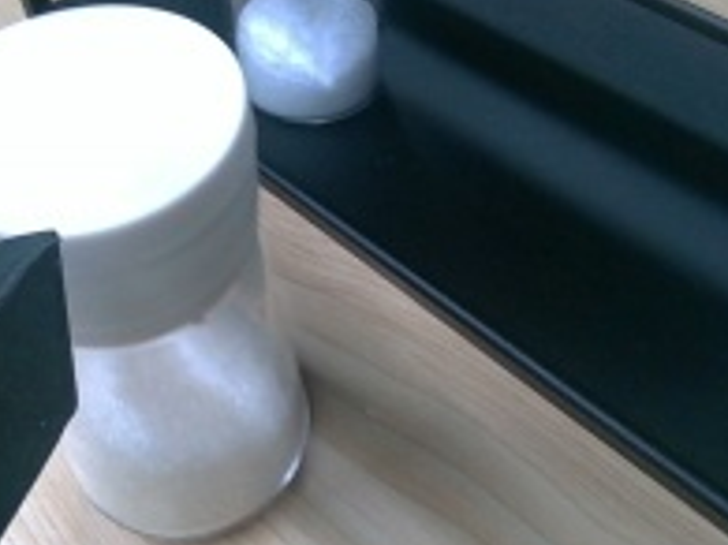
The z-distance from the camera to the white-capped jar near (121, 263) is 5.0 in.
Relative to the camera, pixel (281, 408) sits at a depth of 8.3 in.
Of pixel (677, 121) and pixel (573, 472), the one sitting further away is pixel (677, 121).
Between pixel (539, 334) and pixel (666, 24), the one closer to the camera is pixel (539, 334).
